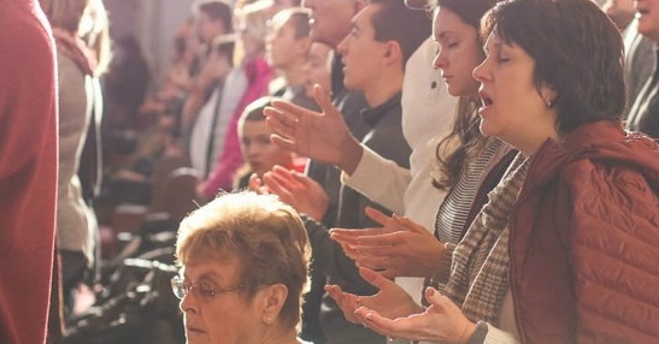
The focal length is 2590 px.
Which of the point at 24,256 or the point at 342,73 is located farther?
the point at 342,73

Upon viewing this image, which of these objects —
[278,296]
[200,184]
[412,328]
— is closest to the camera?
[412,328]

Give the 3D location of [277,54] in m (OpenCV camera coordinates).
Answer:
(-0.17, -0.40, 8.72)

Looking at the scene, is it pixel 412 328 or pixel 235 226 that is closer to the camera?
pixel 412 328

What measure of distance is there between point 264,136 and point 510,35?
397 centimetres

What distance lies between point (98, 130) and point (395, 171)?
2307mm

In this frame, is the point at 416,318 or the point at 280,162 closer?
the point at 416,318

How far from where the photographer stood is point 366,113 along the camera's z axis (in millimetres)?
5971

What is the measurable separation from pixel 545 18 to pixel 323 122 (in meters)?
1.52

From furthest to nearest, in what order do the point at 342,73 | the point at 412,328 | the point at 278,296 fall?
the point at 342,73
the point at 278,296
the point at 412,328

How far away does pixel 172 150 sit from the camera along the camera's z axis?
15.8m

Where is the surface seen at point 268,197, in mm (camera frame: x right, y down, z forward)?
(-103, 43, 4326)

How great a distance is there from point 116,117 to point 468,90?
51.0ft

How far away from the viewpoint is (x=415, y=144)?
535cm

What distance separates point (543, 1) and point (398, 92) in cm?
206

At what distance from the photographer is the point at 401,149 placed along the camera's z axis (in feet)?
18.9

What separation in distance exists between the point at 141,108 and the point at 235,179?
40.2 feet

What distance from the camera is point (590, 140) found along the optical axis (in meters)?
3.64

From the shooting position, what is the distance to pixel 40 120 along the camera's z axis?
142 inches

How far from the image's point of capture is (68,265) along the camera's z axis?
691 cm

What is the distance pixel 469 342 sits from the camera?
11.7 feet

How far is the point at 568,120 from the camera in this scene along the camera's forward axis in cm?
376

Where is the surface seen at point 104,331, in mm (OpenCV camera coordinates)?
(-647, 459, 7456)
